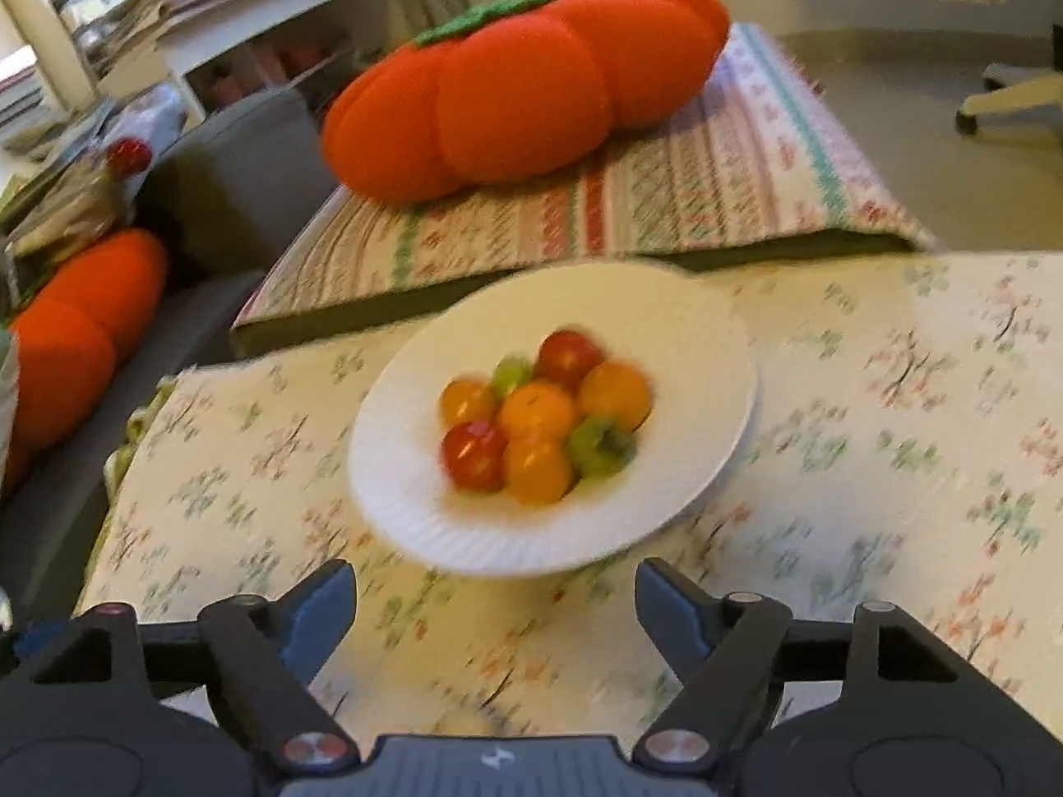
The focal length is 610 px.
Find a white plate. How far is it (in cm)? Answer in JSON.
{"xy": [653, 315], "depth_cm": 32.4}
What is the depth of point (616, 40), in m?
0.342
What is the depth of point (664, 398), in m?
0.299
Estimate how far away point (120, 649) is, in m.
0.068
